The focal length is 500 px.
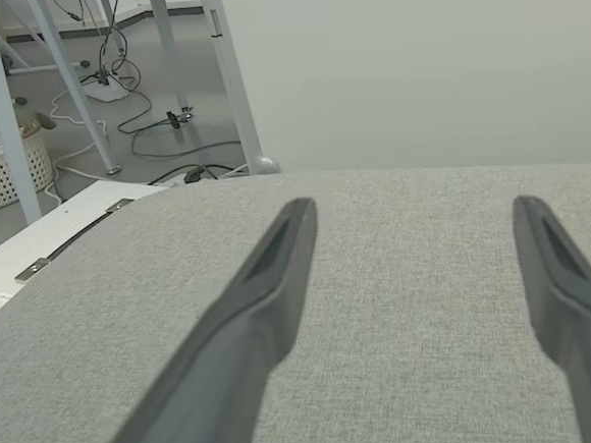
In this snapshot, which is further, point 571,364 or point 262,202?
point 262,202

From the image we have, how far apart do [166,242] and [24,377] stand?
4.72 inches

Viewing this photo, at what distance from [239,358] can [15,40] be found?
328.8 centimetres

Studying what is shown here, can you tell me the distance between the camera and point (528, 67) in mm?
521

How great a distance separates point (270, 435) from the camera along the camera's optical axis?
230 millimetres

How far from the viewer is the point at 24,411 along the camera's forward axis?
28.5 centimetres

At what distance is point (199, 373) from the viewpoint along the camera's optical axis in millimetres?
72

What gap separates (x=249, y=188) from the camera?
17.40 inches

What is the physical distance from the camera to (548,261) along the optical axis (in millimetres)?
78

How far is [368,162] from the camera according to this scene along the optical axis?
675 millimetres

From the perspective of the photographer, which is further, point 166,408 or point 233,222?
point 233,222

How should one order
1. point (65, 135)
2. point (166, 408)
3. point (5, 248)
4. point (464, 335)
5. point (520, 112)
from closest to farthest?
point (166, 408), point (464, 335), point (520, 112), point (5, 248), point (65, 135)

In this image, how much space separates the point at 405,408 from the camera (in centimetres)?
22.0

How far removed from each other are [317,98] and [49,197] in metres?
0.914

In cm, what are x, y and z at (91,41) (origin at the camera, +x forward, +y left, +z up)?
(260.8, 99.8, 89.9)

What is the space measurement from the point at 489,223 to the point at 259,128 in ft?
1.489

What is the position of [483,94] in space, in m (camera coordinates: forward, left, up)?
(0.560, -0.224, 0.153)

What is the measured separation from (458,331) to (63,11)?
9.473 feet

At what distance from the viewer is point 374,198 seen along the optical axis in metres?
0.371

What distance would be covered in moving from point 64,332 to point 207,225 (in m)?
0.114

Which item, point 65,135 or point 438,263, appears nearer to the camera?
point 438,263

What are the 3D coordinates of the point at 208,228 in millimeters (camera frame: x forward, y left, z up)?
(391, 63, -4)

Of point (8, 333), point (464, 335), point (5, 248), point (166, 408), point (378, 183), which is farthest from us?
point (5, 248)
